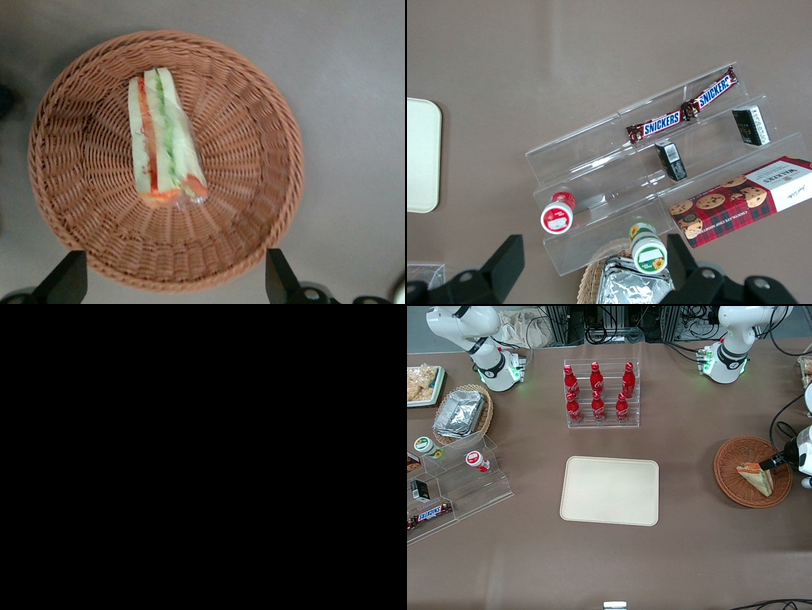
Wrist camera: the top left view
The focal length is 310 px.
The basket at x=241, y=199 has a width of 29 cm.
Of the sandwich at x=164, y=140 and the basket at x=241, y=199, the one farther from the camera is the basket.
